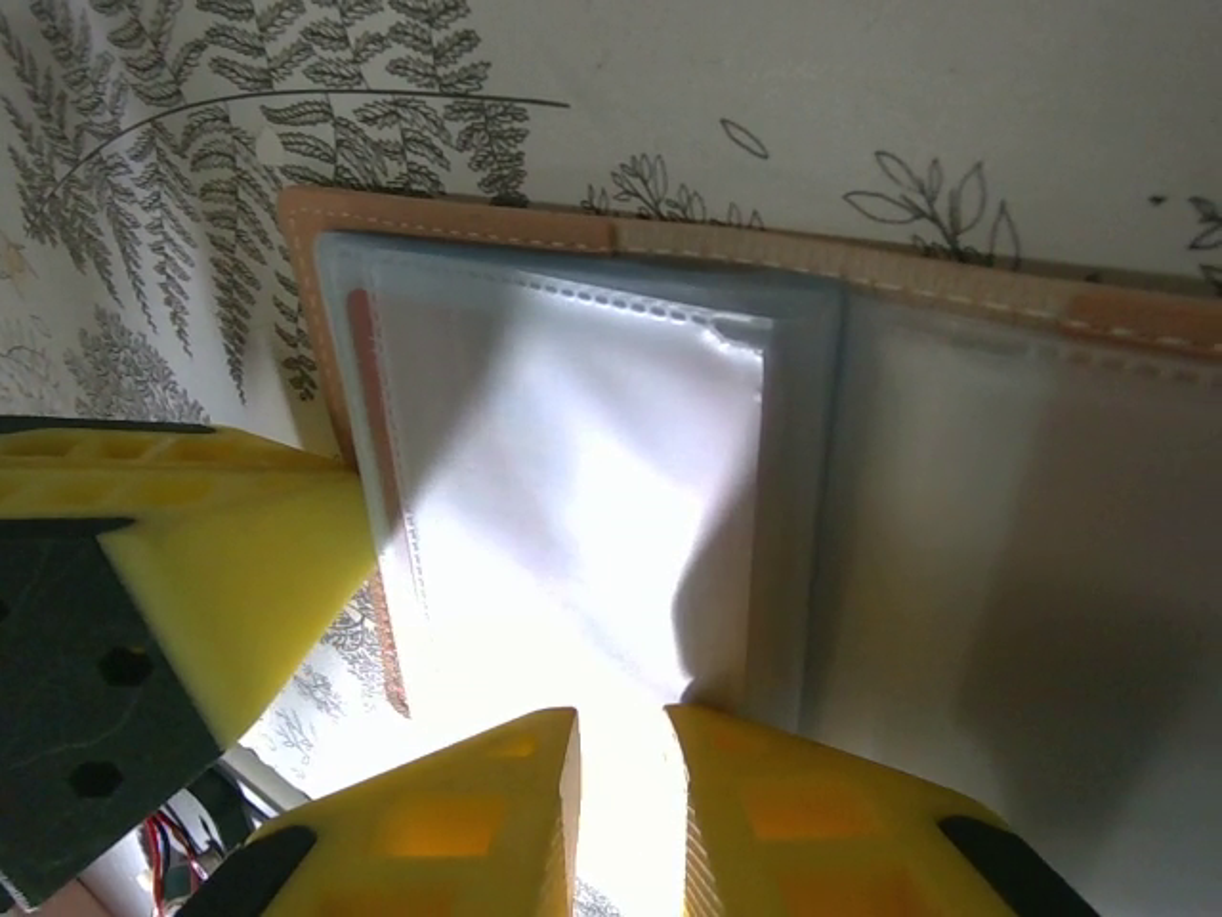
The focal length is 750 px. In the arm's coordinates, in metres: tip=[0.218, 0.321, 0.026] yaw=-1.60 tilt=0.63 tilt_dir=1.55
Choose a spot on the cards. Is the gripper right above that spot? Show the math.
Cards: at (384, 507)
Where the gripper would land: (666, 697)
Error right in the image ≈ -0.052 m
Error up in the image ≈ 0.014 m
Image right, in the arm's axes = (cos(yaw), sin(yaw)) = (cos(-1.60), sin(-1.60)) = (-0.029, -1.000)
Image up, in the arm's axes = (-sin(yaw), cos(yaw)) = (1.000, -0.029)
Move = error right * image right + error up * image up = -0.052 * (-0.029, -1.000) + 0.014 * (1.000, -0.029) = (0.016, 0.052) m
Goal = tip + move = (0.218, 0.321) + (0.016, 0.052) = (0.234, 0.373) m
Distance to move = sqrt(0.016^2 + 0.052^2) = 0.054 m
Lined up (within 0.02 m)? 0.054 >= 0.02, so no
